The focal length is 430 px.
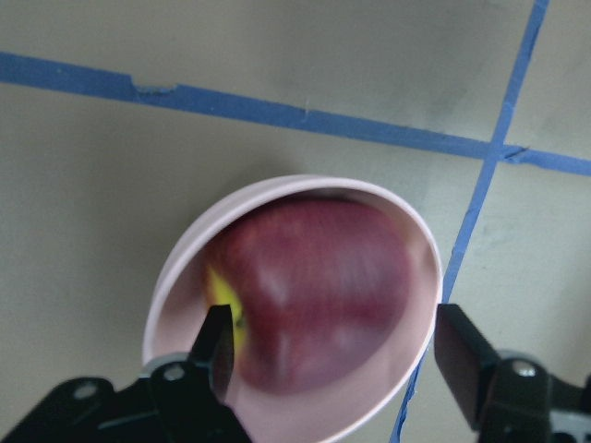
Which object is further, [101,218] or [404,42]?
[404,42]

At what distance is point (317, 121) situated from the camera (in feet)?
0.634

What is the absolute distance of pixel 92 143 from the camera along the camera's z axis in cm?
16.2

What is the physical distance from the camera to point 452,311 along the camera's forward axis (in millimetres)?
140

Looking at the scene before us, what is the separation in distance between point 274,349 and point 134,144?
9.5 centimetres

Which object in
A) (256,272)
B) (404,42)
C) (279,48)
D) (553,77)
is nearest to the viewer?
(256,272)

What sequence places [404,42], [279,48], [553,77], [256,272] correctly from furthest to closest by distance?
1. [553,77]
2. [404,42]
3. [279,48]
4. [256,272]

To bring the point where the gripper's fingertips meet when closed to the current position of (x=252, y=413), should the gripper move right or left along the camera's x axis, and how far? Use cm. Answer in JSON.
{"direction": "left", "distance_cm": 3.2}

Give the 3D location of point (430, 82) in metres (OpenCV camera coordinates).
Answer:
(0.062, -0.066, 0.209)

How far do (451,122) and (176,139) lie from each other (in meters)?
0.137

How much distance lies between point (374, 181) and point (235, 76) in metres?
0.085

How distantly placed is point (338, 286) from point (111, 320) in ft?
0.339

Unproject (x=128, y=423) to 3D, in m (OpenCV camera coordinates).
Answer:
(-0.039, 0.046, 0.097)

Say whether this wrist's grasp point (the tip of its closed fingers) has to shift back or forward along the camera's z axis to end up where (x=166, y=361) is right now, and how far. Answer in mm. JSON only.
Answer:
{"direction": "back", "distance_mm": 46}

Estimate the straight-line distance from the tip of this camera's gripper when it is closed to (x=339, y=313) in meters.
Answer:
0.005

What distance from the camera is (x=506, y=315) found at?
297mm

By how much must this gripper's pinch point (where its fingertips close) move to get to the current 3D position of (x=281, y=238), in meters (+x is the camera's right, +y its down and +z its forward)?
(-0.020, -0.032, 0.002)

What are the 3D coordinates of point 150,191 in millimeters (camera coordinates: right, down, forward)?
(-62, -12, 176)

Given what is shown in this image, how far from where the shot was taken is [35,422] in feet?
0.290

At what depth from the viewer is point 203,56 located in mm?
166

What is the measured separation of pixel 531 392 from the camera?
0.095 meters

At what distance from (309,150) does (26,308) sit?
135 millimetres

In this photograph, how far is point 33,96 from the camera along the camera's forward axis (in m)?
0.150

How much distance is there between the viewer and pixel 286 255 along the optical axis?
15.8cm

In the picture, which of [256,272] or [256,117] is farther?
[256,117]

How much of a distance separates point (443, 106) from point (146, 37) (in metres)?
0.141
